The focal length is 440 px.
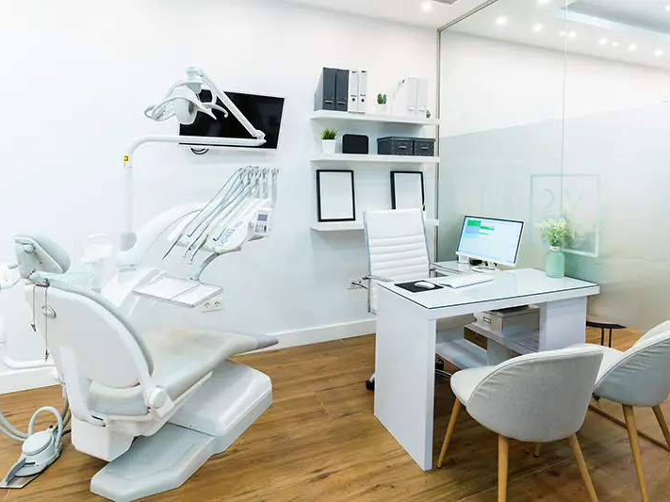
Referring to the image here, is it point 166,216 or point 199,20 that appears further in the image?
point 199,20

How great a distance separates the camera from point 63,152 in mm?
2874

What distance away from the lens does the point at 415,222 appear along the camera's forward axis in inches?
126

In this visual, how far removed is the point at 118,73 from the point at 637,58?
307 centimetres

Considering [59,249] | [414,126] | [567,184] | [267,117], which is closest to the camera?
[59,249]

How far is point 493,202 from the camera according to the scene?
3.43 m

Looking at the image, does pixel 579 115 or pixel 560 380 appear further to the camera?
pixel 579 115

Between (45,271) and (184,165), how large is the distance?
149 centimetres

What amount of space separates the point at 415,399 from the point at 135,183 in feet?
7.54

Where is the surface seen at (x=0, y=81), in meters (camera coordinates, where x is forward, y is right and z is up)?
(2.70, -2.01, 1.02)

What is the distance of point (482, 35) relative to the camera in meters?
3.49

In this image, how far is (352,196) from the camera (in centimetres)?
369

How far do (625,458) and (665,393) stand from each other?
485 mm

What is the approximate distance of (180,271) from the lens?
10.6 ft

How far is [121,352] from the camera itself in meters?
1.61

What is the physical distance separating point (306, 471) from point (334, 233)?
79.8 inches

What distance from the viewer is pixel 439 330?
9.10 ft

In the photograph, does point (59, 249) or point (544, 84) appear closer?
point (59, 249)

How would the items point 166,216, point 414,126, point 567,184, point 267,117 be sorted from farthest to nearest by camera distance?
point 414,126
point 267,117
point 567,184
point 166,216

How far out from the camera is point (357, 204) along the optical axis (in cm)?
373

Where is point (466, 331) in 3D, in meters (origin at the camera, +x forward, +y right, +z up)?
(3.82, 1.14, -0.70)

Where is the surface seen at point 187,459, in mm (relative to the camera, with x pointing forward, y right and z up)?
(2062, -678, -962)

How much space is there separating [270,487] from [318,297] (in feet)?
6.18
